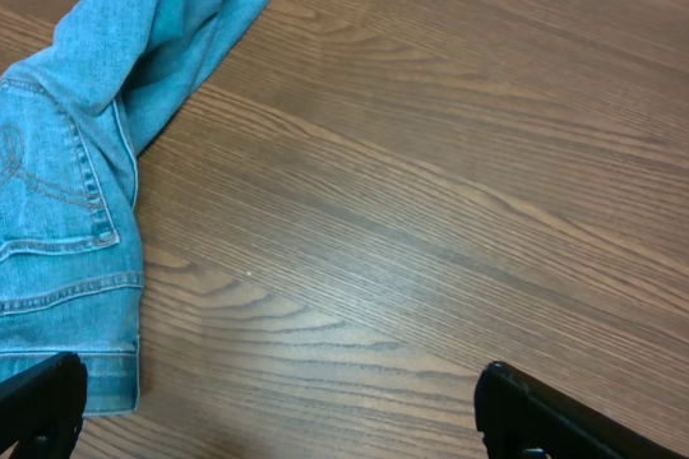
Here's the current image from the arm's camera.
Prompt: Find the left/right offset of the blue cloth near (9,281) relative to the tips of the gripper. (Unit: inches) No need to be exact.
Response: left: 8 in

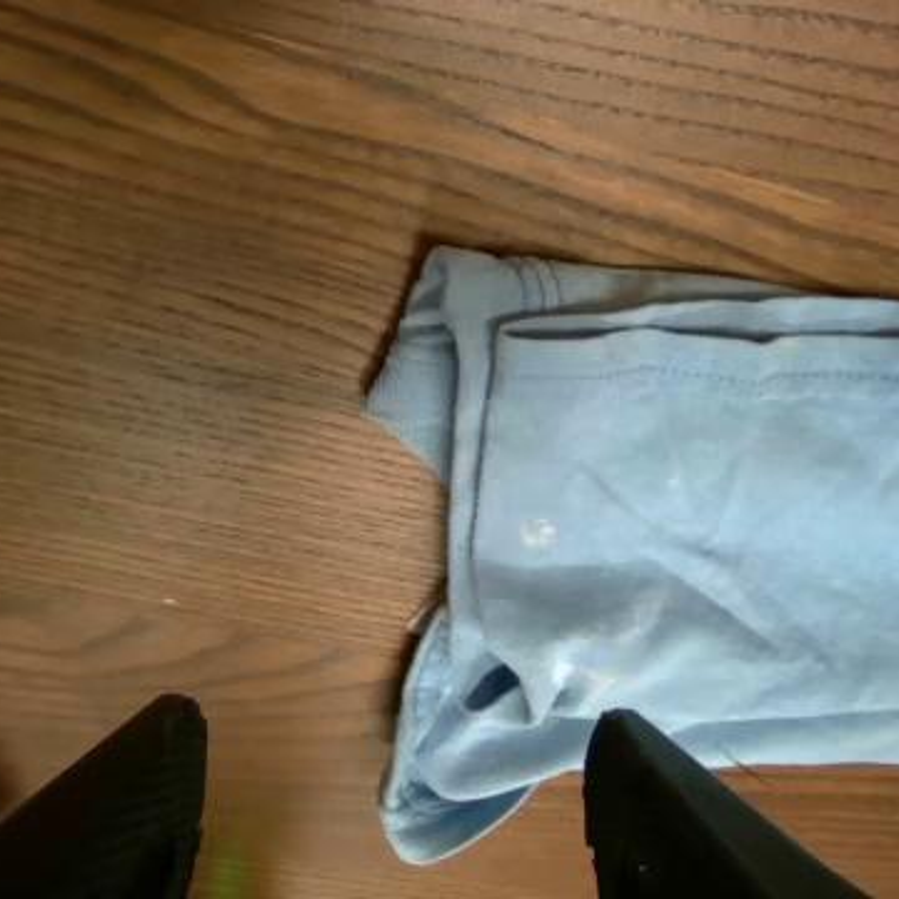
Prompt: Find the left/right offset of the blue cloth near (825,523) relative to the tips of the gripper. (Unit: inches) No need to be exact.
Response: right: 5 in

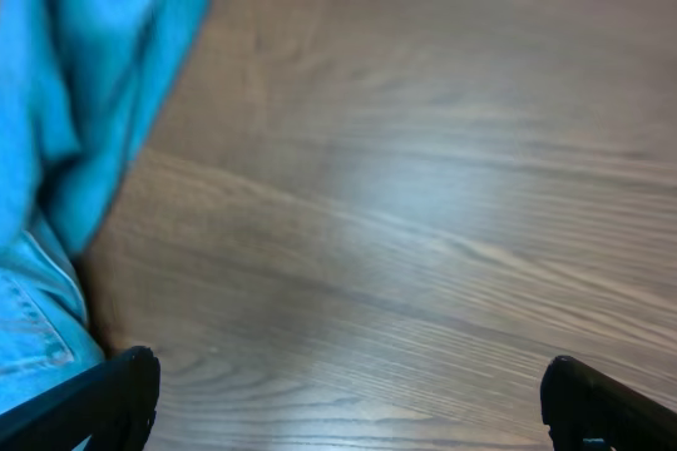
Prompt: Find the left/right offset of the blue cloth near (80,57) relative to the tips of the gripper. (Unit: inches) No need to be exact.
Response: left: 8 in

